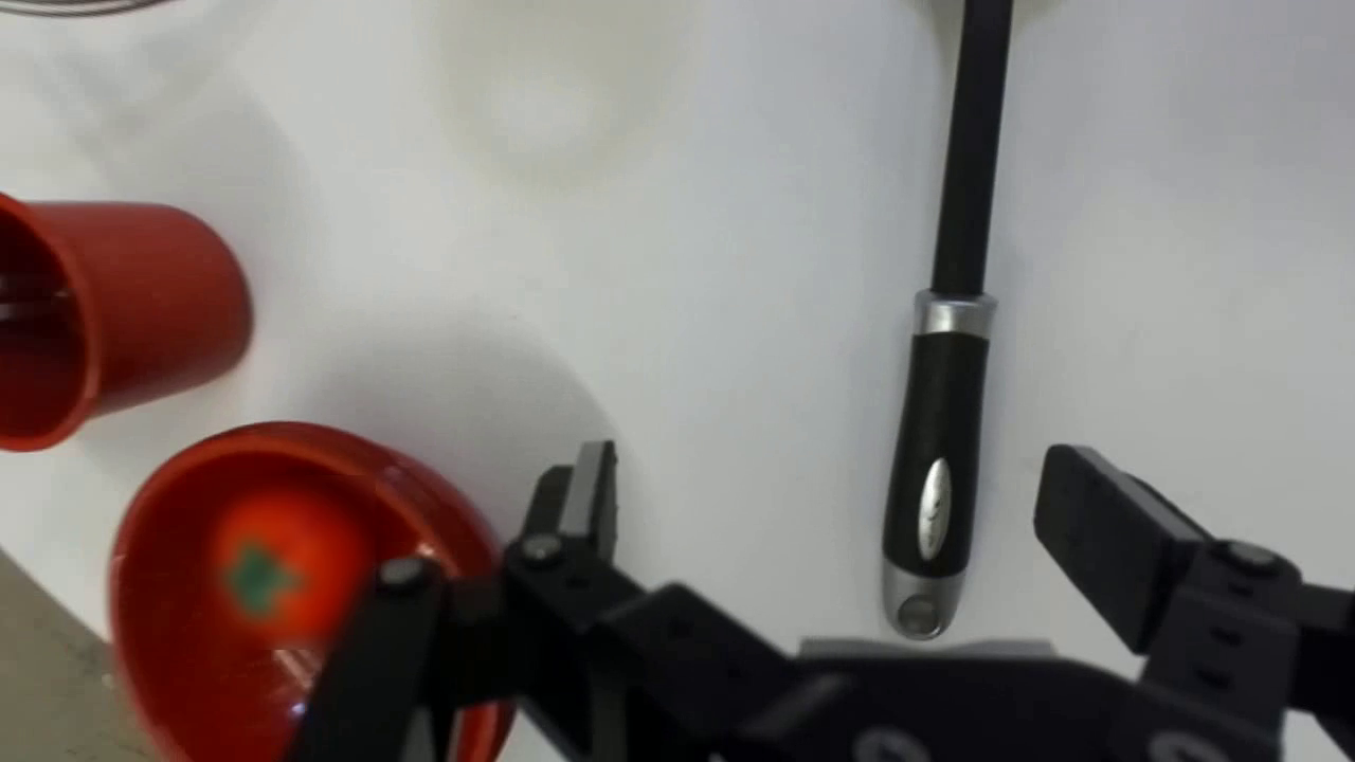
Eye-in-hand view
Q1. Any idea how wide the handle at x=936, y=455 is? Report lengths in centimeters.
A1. 2.7 cm.

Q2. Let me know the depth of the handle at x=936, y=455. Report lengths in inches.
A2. 10.2 in.

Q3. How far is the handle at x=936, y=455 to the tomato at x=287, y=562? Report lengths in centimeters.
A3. 23.5 cm.

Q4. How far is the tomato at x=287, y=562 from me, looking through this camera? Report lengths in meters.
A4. 0.286 m.

